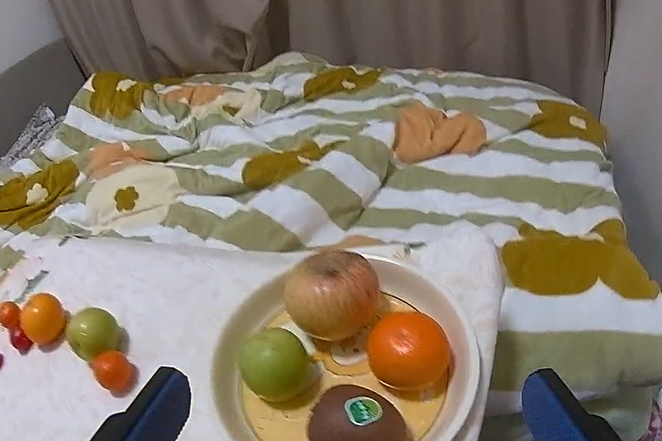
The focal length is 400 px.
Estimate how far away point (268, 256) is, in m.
0.42
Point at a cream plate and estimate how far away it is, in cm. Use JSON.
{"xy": [404, 282], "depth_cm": 32.9}
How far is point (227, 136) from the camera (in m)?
0.92
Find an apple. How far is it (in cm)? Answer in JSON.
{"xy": [275, 366], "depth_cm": 26.0}
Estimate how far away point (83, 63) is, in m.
1.33
